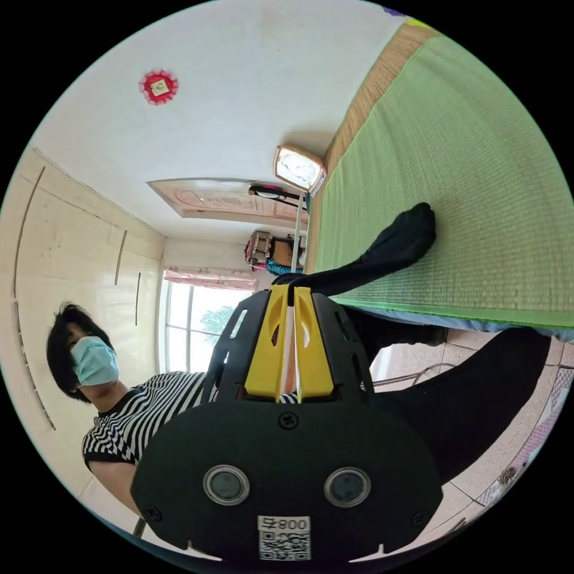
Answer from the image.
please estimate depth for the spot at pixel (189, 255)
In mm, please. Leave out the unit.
3540

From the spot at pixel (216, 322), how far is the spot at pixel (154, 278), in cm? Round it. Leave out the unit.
191

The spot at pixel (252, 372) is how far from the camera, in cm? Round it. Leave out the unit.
7

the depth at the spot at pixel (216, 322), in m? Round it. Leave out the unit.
3.89

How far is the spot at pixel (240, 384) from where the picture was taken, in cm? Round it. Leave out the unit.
6

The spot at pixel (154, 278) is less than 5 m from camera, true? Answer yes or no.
Yes

